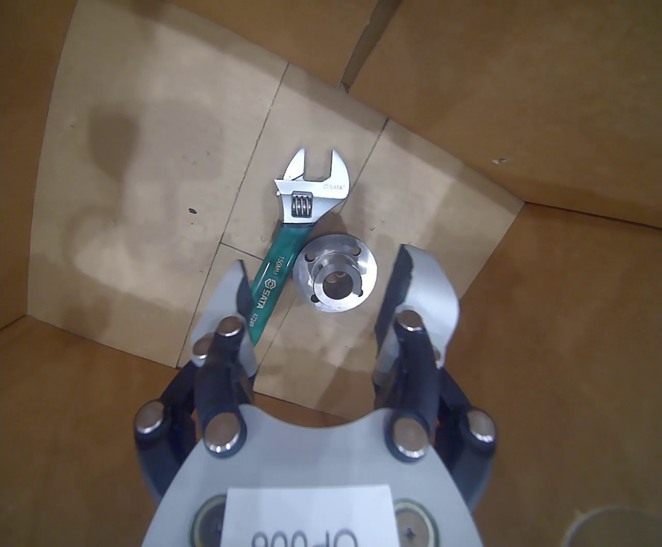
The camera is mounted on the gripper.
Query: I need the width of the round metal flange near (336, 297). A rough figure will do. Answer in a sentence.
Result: In reality, the round metal flange near (336, 297) is 0.05 m wide.
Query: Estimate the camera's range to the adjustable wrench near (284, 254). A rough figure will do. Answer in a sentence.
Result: The depth of the adjustable wrench near (284, 254) is 0.16 m.
